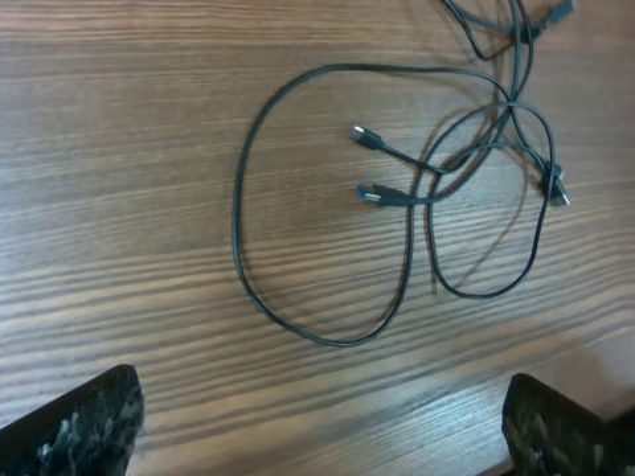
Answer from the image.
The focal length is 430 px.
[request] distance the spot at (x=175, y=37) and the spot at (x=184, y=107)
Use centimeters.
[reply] Straight line: 4.0 cm.
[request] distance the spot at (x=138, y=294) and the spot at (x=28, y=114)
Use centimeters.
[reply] Straight line: 11.0 cm.
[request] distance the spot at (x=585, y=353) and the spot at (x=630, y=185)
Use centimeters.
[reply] Straight line: 16.7 cm.
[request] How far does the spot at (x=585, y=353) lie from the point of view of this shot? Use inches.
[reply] Depth: 15.2 in.
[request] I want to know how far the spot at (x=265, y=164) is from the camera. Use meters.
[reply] It's about 0.272 m away.
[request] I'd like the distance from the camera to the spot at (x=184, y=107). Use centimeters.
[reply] Close to 25.3 cm.
